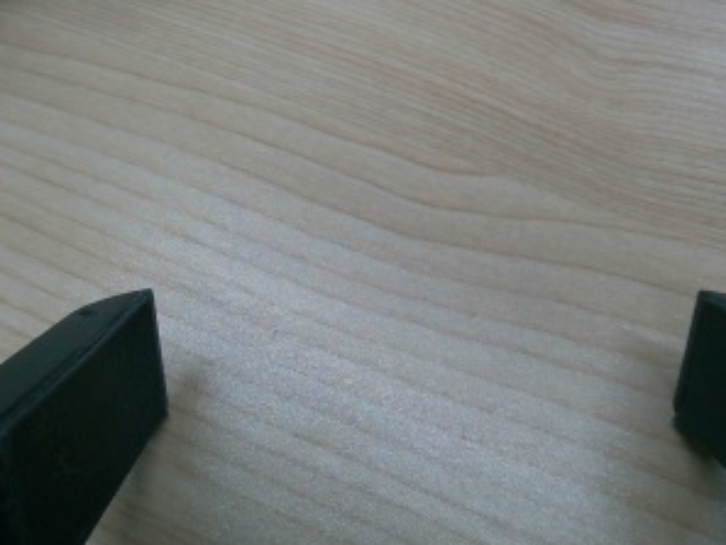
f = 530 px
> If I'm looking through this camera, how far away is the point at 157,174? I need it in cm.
Depth: 12.2 centimeters.
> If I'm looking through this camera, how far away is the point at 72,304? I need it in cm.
Depth: 10.8 centimeters.
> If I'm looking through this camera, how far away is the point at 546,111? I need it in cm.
Depth: 12.8 centimeters.
